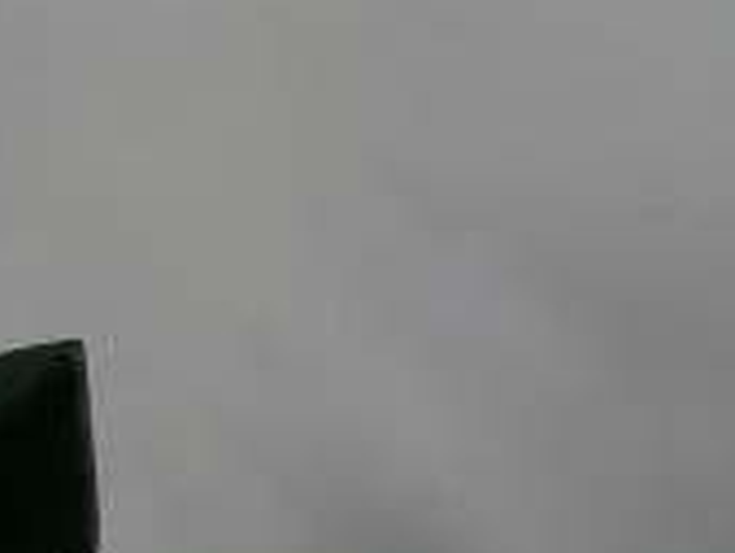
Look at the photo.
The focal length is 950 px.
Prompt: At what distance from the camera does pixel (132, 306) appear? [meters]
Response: 0.210 m

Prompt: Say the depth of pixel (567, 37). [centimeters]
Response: 21.8 cm

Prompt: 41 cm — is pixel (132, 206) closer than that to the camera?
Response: Yes

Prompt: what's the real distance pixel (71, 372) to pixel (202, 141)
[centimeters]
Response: 14.7 cm

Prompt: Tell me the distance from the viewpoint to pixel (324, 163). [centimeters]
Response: 21.8 cm

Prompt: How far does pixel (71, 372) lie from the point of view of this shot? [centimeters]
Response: 9.4 cm

